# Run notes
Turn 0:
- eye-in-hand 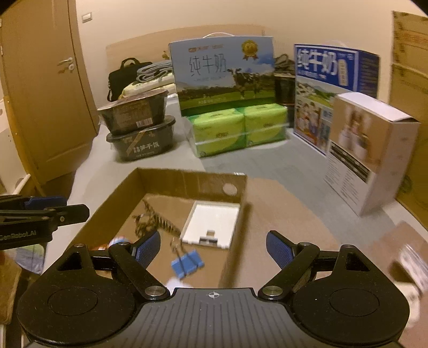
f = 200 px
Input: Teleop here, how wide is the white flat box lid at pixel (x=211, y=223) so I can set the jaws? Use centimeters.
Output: approx. 8.0 cm
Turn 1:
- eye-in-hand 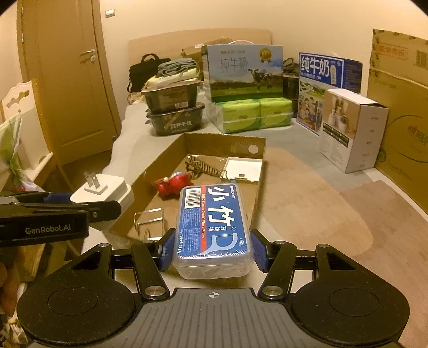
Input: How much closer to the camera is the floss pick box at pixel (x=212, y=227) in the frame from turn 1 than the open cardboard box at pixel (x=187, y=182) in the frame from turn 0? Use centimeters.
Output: 22.1 cm
